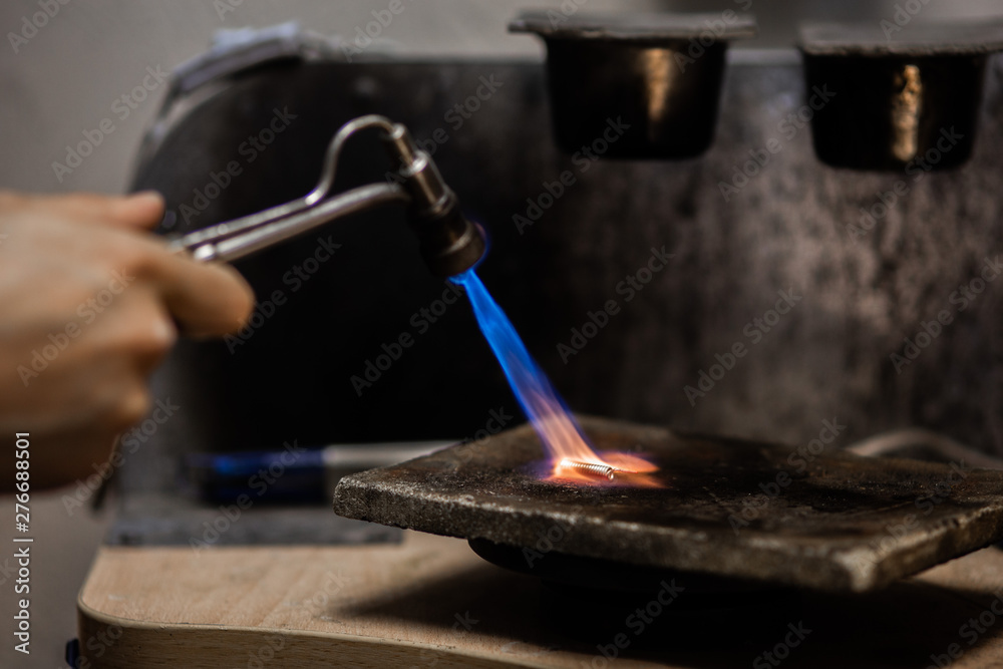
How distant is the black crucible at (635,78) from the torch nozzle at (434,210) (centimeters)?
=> About 14.0 cm
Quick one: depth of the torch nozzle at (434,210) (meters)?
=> About 0.657 m
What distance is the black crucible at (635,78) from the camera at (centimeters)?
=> About 74.8 cm
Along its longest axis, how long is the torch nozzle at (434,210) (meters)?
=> About 0.063 m
